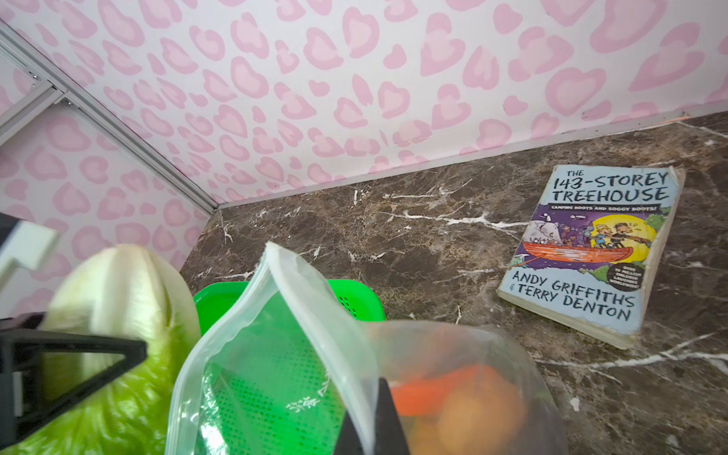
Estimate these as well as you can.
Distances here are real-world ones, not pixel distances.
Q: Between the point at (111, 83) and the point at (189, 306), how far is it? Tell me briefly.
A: Just about 59.4 cm.
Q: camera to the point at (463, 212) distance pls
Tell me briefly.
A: 46.7 cm, roughly.
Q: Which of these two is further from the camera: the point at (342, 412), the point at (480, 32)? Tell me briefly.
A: I'd go with the point at (480, 32).
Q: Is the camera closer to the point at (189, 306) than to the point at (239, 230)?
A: yep
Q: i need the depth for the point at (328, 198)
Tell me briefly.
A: Depth: 65.2 cm.
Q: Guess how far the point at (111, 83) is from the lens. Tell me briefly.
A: 62.7 cm, roughly.
